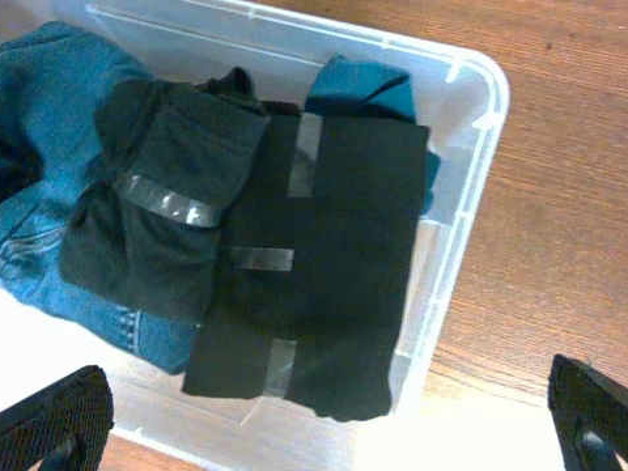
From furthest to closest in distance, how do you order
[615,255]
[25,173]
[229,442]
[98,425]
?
1. [229,442]
2. [615,255]
3. [25,173]
4. [98,425]

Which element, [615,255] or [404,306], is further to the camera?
[615,255]

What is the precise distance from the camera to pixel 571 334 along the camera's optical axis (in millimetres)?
360

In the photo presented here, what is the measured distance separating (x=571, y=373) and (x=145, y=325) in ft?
0.88

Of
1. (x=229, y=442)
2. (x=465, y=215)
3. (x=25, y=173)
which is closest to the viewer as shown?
(x=465, y=215)

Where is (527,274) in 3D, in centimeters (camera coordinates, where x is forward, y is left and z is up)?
(36.5, -18.4, -3.3)

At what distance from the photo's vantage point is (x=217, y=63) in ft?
1.08

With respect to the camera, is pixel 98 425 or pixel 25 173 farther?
pixel 25 173

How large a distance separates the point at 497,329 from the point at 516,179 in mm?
130

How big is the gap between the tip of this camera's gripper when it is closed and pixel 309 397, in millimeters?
162

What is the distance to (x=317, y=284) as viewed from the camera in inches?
9.42

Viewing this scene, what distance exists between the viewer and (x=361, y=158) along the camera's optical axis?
253 millimetres

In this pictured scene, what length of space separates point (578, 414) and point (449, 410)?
1.074 ft

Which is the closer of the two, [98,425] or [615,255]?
[98,425]

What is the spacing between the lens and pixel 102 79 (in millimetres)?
319

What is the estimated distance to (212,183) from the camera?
244mm

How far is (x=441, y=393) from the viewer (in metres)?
0.37

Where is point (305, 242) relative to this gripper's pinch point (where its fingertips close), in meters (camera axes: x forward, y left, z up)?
(0.148, 0.004, 0.030)

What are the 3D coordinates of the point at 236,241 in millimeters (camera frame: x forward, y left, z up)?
(251, 46, -4)

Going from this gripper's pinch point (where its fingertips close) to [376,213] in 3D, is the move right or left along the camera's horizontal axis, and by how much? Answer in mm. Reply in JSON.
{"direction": "right", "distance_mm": 37}

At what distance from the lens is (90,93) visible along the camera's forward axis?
314mm

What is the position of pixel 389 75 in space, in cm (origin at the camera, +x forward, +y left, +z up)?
(26.5, -4.7, 10.0)

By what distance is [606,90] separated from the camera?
14.13 inches

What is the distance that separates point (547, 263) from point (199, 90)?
311mm

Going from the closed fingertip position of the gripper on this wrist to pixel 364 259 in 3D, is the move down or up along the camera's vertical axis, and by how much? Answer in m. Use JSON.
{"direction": "up", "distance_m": 0.021}

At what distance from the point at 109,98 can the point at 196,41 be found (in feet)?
0.24

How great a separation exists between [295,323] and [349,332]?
32 millimetres
